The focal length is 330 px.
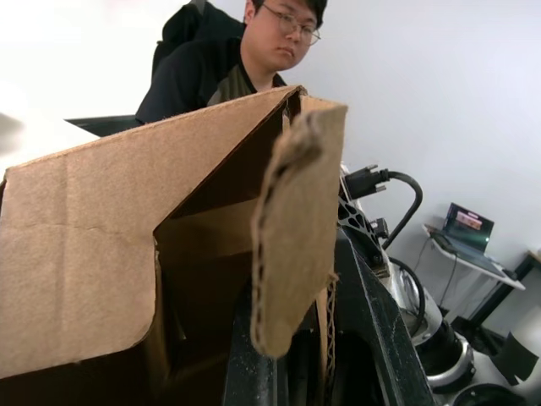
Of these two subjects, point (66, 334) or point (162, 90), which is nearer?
point (66, 334)

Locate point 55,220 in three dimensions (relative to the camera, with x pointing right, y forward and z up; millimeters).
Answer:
(-49, 74, -4)

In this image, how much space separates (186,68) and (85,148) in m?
0.88

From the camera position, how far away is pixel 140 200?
7.1 cm

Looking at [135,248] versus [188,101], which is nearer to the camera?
[135,248]

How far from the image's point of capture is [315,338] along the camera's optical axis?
0.07 metres

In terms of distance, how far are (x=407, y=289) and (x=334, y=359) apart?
0.27 metres

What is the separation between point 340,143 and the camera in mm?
66

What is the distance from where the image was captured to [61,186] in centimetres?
7.5

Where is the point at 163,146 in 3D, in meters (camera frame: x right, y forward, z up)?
(-0.023, 0.071, 0.012)

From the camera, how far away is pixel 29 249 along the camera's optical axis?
0.243ft

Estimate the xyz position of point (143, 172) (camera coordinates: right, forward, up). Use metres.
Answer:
(-0.027, 0.071, 0.006)

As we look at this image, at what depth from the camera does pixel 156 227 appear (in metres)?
0.07

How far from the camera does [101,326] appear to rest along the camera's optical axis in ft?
0.22

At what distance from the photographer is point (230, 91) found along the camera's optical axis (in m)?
0.89

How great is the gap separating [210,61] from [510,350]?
0.86 m

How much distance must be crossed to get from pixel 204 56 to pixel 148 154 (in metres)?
0.91

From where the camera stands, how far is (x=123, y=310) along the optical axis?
2.67 inches
